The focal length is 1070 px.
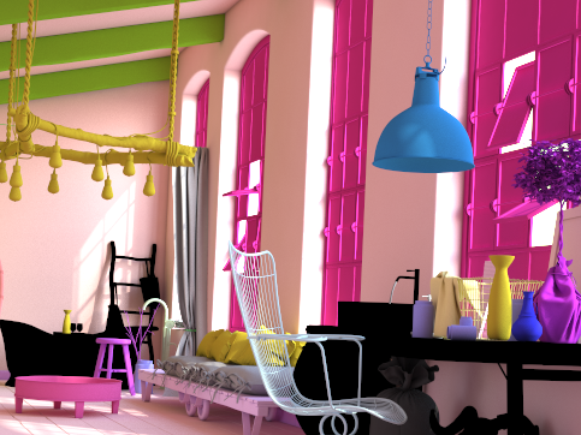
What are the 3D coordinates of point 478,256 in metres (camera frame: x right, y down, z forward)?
(1.16, 0.24, 6.62)

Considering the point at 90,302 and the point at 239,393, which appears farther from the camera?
the point at 90,302

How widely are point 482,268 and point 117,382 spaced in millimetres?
3582

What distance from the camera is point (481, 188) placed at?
6639 millimetres

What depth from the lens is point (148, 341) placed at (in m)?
12.9

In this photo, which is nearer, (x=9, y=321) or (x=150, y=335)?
(x=9, y=321)

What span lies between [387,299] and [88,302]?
260 inches

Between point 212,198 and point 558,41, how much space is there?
611 centimetres

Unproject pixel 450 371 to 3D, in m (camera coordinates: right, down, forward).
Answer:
(0.96, 0.93, 6.37)

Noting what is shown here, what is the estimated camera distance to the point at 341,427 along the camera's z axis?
262 inches

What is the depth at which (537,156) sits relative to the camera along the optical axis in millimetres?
4836

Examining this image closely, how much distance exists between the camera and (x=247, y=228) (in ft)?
36.2

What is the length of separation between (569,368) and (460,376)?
1087 mm

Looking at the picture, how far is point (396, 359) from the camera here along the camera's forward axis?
5.99m

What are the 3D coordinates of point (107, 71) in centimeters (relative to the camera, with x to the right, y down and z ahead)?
(-224, -178, 1318)

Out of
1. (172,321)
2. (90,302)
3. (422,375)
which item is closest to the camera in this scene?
(422,375)

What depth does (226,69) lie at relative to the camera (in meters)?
11.5

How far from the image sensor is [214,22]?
455 inches

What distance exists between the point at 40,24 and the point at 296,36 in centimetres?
265

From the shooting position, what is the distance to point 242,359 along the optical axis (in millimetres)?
8617

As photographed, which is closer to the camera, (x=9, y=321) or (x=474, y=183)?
(x=474, y=183)

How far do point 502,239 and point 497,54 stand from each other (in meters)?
1.15

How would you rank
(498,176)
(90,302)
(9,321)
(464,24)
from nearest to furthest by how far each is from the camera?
(498,176), (464,24), (9,321), (90,302)
